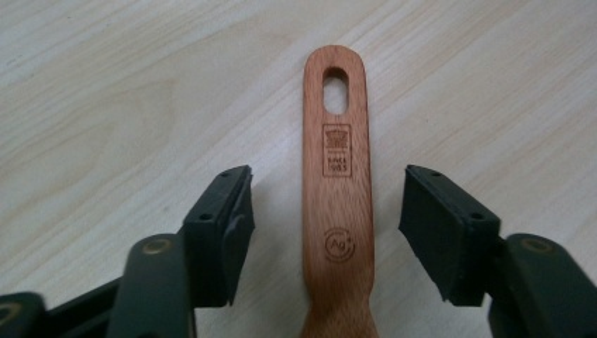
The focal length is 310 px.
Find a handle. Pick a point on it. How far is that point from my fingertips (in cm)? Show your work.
Where the fingertips would meet: at (324, 189), depth ≈ 11.4 cm
Handle: at (338, 264), depth ≈ 10.5 cm
Ahead = object depth − fingertip depth = 10.5 − 11.4 = -0.9 cm
Right of the fingertips ≈ 0.4 cm
Down from the fingertips ≈ 2.5 cm
Distance = √(ahead² + right² + down²) = √((-0.9)² + 0.4² + 2.5²) = 2.7 cm
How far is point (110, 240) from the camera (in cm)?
11.4
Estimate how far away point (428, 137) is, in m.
0.12
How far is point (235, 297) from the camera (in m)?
0.11
